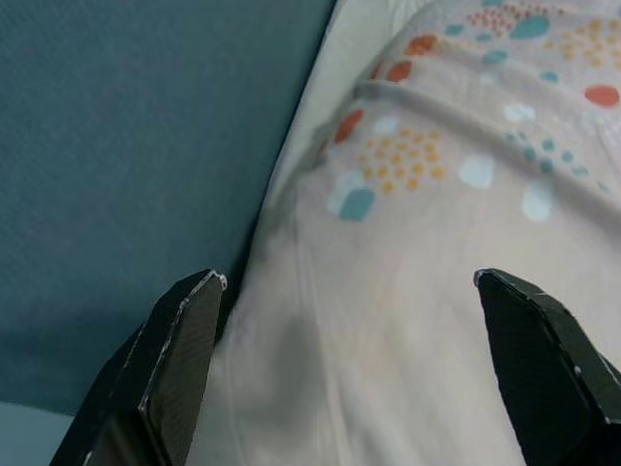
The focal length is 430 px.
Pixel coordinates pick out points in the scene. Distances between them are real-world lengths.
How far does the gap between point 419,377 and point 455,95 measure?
184 millimetres

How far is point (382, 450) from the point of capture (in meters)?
0.177

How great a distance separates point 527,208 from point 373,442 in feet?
0.443

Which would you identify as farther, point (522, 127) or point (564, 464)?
point (522, 127)

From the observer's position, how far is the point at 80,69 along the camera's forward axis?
0.190 m

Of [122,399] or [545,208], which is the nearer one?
[122,399]

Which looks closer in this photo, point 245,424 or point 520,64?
point 245,424

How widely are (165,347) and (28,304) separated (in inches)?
5.59

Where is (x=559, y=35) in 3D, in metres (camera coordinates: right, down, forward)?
(0.172, -0.137, 0.296)

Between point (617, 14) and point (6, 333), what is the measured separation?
15.89 inches

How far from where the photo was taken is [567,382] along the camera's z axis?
7.2 cm

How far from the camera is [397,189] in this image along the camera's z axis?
0.241m

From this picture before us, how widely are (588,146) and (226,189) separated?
251mm

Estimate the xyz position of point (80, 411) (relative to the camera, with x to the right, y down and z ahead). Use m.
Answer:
(-0.036, 0.028, 0.068)

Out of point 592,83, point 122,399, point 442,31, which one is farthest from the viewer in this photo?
point 442,31

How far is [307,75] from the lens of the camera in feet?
1.679

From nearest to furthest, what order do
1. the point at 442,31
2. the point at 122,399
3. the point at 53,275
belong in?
1. the point at 122,399
2. the point at 53,275
3. the point at 442,31

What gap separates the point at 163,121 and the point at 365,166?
0.122 metres

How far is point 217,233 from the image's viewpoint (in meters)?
0.344

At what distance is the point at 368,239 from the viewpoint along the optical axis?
229 millimetres

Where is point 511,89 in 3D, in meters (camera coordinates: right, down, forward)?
(0.125, -0.090, 0.267)

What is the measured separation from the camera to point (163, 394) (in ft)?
0.240

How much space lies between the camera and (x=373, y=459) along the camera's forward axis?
0.177m
